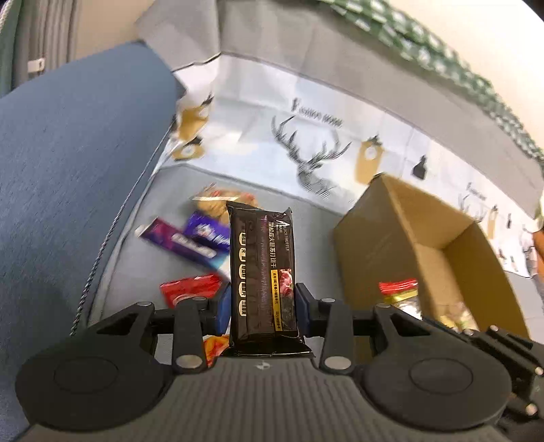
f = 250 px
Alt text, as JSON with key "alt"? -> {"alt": "A black gripper holds a dark wrapped bar above colourful snack wrappers, beside an open box."}
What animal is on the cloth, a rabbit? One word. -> Deer
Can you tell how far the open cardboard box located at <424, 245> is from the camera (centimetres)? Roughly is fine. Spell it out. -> Forty-three centimetres.
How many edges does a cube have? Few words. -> Twelve edges.
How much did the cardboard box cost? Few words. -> Can't tell from the photo.
